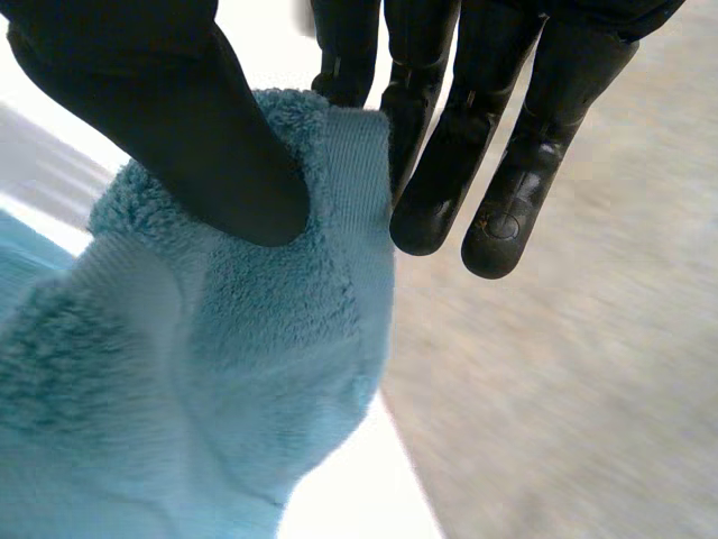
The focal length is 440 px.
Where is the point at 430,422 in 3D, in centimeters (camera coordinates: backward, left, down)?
(-59.1, -10.1, 21.0)

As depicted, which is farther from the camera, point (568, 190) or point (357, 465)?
point (568, 190)

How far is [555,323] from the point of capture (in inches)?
22.34

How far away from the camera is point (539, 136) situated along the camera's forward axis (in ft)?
0.406

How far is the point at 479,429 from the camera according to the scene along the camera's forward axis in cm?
55.8

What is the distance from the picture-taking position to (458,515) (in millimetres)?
528

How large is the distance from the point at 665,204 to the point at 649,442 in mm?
297

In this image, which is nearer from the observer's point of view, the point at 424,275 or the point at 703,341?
the point at 703,341

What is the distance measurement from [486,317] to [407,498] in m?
0.255

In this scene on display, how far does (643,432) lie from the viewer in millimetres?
476

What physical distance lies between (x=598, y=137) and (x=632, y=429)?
1.341 ft

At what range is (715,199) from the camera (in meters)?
0.538

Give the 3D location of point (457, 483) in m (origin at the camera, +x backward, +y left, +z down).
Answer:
(-0.544, -0.126, 0.269)

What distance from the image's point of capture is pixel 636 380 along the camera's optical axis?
49.9 centimetres

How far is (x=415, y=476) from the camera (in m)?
0.567

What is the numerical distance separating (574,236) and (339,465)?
0.433 metres

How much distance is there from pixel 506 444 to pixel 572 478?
0.078m

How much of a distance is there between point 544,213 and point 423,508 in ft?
1.405

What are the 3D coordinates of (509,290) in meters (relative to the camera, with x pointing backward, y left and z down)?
(-0.616, -0.216, 0.034)

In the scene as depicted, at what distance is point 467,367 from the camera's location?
0.600 meters
